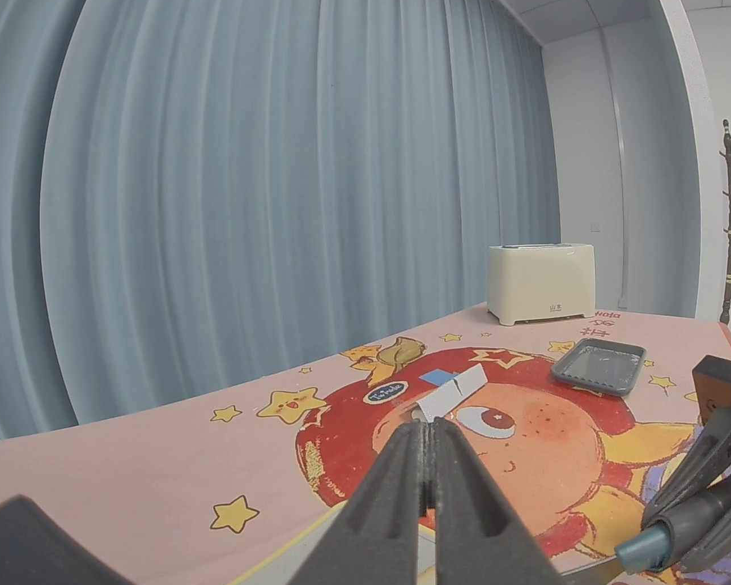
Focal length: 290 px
Q1. Is the spot at pixel [216, 224] located more distant from the camera compared to the spot at pixel [387, 131]? Write 1 for yes and 0 for no.
A1. 0

Q2. Which one's nearer, the spot at pixel [494, 433] or the spot at pixel [570, 197]?
A2. the spot at pixel [494, 433]

Q3. Which lies at the greater depth: the spot at pixel [544, 310] or the spot at pixel [638, 197]?
A3. the spot at pixel [638, 197]

Q4. Find out if the spot at pixel [538, 78] is farther than 100 cm from the camera
Write 1 for yes and 0 for no.
A4. 1

Q5. Please give distance of the spot at pixel [494, 433] from the spot at pixel [538, 78]. Measure in centimetres.
A5. roughly 303.0 cm

Q6. Distance, the spot at pixel [570, 197] to the spot at pixel [387, 131] (centimetres)?
A6. roughly 209.5 cm

